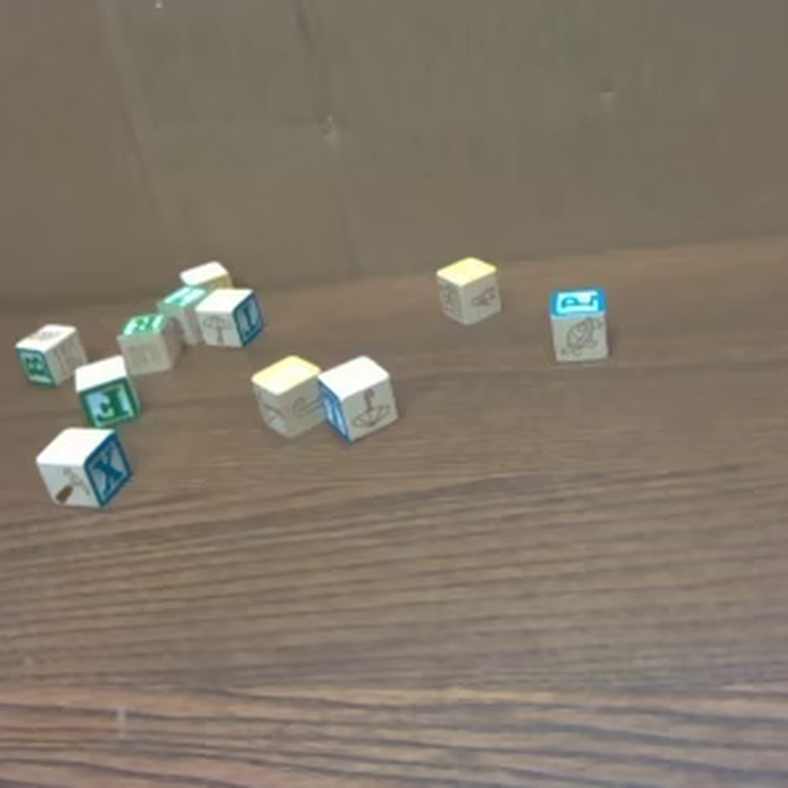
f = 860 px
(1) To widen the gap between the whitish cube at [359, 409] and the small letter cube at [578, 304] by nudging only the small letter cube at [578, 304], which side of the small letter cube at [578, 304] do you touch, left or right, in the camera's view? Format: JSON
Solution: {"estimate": "left"}
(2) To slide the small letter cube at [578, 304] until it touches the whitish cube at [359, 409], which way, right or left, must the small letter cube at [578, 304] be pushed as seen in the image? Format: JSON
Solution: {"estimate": "left"}
